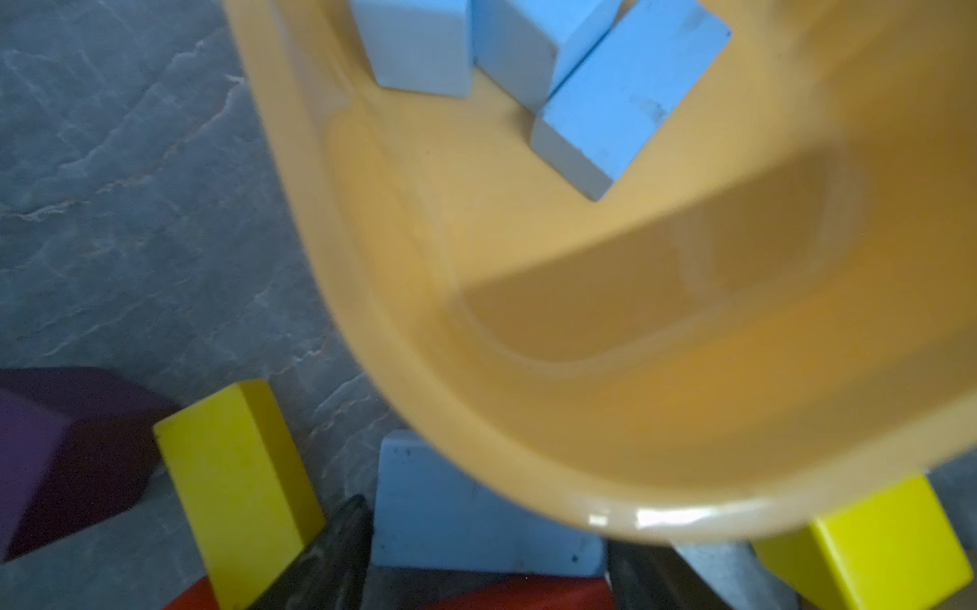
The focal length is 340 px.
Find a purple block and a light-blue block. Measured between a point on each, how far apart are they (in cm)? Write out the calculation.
Purple block: pixel (96, 446), depth ≈ 7.9 cm
Light-blue block: pixel (612, 104), depth ≈ 9.8 cm
Gap across the image ≈ 15.3 cm
Depth gap = 9.8 - 7.9 = 1.9 cm
Distance = √(gap across the image² + depth gap²) = √(15.3² + 1.9²) = 15.4 cm
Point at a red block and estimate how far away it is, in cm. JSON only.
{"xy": [554, 589], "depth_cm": 8.4}
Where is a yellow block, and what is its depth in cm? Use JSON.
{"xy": [232, 460], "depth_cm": 8.8}
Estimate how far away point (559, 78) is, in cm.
9.8
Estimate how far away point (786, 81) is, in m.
0.118
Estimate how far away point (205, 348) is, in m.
0.103
